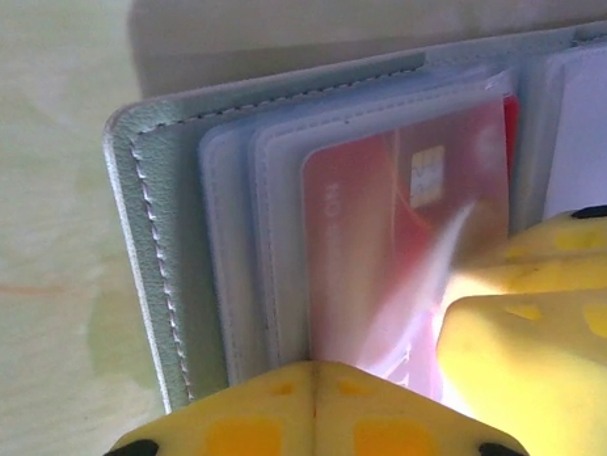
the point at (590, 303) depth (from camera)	85 mm
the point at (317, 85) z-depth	84 mm
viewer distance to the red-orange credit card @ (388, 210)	91 mm
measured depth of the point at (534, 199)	118 mm
